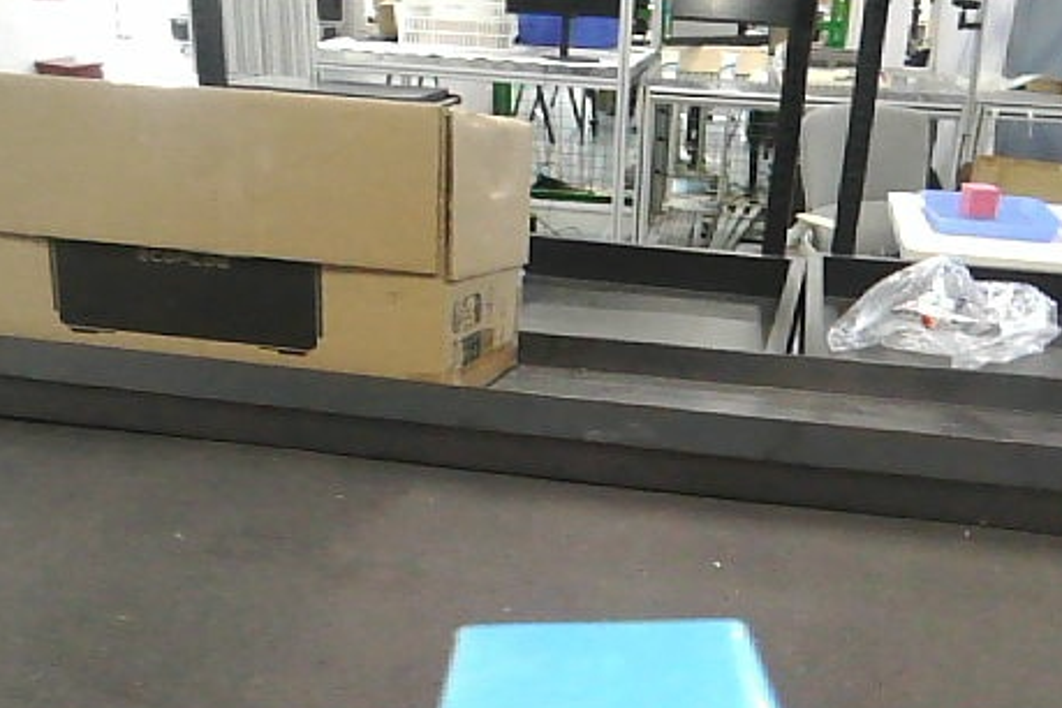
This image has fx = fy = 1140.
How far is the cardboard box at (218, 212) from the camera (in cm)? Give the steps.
True span ≈ 21.5 cm
Edges: (207, 355), (228, 90)
Span in the image = √((228 - 207)² + (355 - 90)²) = 266 px
Depth = focal length × true span / span in the image = 1140 × 21.5 / 266 = 92.1 cm
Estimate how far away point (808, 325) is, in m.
1.478
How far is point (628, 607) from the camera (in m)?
0.779
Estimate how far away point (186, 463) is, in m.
0.954
